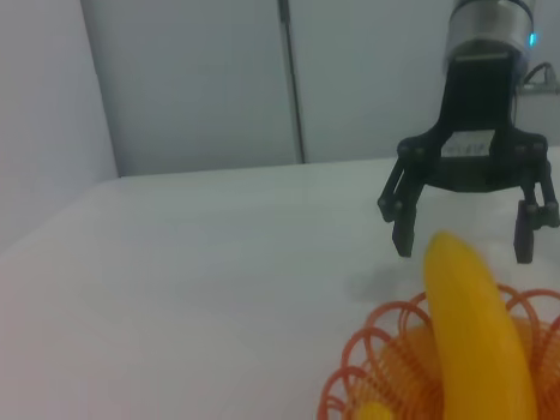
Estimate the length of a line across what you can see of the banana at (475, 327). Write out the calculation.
Real size: about 3.8 cm
Edges: (433, 333), (513, 322)
Size in pixels = sqrt((513 - 433)^2 + (333 - 322)^2) = 81 px
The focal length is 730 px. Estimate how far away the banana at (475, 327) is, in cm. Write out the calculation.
Distance from the camera = focal length * real size / size in pixels = 730 * 3.8 / 81 = 34.2 cm
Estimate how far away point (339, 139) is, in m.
0.875
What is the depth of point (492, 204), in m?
0.655
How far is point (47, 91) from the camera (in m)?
0.799
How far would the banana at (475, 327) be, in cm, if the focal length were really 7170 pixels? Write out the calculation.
Distance from the camera = focal length * real size / size in pixels = 7170 * 3.8 / 81 = 336.4 cm
